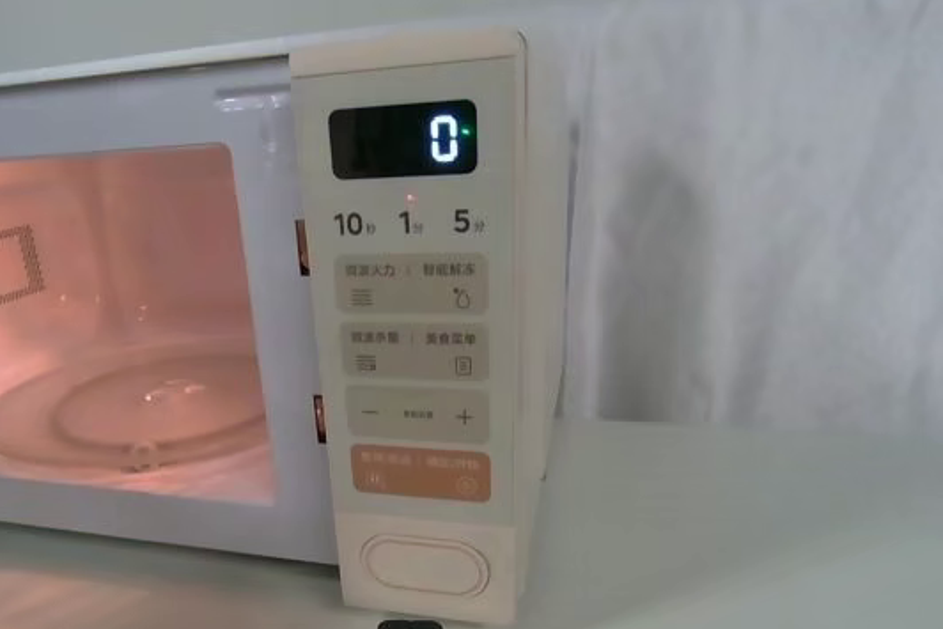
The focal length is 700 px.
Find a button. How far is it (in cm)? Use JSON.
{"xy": [424, 566], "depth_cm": 30.8}
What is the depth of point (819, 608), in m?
0.328
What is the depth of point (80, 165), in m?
0.585
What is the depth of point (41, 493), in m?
0.398
